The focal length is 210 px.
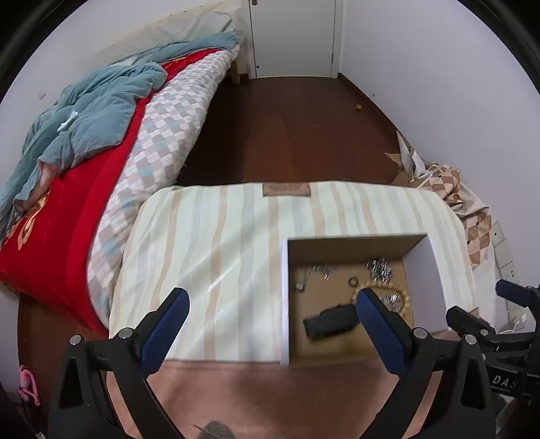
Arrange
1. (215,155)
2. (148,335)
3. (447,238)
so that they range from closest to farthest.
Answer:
(148,335), (447,238), (215,155)

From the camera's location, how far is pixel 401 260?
25.2 centimetres

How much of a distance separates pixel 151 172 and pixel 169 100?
1.088ft

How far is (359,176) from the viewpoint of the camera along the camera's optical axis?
95.2cm

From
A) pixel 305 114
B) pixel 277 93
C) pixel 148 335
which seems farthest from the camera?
pixel 277 93

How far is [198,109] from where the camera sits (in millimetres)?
535

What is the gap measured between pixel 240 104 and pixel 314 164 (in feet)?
2.88

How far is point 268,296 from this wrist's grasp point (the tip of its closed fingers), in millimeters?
119

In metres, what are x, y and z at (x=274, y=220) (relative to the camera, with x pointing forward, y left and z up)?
(0.293, -0.005, 0.013)

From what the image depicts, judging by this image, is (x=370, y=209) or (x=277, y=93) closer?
(x=370, y=209)

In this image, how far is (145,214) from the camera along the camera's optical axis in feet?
1.02

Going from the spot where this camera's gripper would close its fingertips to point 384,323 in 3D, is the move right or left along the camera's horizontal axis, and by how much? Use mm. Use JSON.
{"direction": "right", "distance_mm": 50}

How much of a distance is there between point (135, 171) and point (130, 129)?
17.4 cm

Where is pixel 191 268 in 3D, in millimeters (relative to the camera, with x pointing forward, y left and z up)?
(258, 107, -52)

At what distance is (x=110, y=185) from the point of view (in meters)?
0.31

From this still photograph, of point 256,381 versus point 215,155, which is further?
point 215,155

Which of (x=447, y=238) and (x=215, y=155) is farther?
(x=215, y=155)

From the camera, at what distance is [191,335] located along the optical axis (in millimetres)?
212

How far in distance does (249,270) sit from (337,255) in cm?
10.9

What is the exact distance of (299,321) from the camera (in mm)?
224

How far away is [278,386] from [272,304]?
0.337ft

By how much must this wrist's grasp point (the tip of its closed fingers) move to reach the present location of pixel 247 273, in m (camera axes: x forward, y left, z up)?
(0.124, 0.030, -0.020)

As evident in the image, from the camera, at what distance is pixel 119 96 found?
0.39m

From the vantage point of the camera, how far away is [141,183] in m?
0.34

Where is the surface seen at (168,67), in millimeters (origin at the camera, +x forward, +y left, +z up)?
(814, 595, 937)

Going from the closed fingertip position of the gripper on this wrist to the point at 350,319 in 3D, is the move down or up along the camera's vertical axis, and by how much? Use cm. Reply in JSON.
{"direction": "down", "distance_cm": 5.3}

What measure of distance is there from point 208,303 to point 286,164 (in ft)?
2.89
